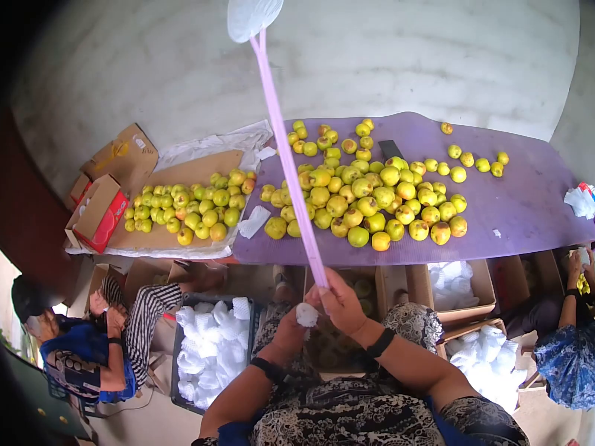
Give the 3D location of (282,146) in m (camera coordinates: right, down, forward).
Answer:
(-0.023, -0.109, 0.315)

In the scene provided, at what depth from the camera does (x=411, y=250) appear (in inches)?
23.79

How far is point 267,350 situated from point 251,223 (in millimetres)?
443

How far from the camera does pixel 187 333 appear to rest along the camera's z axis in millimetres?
689

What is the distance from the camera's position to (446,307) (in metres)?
0.714

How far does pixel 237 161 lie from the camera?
1.093 meters

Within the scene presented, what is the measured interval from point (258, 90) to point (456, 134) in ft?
3.412

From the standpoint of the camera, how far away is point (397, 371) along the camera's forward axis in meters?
0.328

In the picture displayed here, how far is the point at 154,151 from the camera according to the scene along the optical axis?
1.355m

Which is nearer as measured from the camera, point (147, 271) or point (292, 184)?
point (292, 184)

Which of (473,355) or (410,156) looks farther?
(410,156)

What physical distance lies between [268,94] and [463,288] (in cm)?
95.4

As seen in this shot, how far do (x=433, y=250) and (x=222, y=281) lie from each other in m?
0.979

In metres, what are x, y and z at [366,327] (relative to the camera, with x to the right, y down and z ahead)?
(0.120, 0.188, 0.367)

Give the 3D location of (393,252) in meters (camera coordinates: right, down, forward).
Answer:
(0.274, 0.084, 0.613)

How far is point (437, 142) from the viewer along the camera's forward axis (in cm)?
88.7

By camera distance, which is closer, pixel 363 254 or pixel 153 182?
pixel 363 254

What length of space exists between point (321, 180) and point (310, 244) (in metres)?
0.354

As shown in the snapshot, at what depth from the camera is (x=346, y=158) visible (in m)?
0.917

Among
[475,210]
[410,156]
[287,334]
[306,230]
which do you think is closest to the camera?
[306,230]

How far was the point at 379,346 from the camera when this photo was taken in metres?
0.364

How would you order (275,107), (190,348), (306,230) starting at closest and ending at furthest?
1. (275,107)
2. (306,230)
3. (190,348)

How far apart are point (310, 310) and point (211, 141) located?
3.674ft
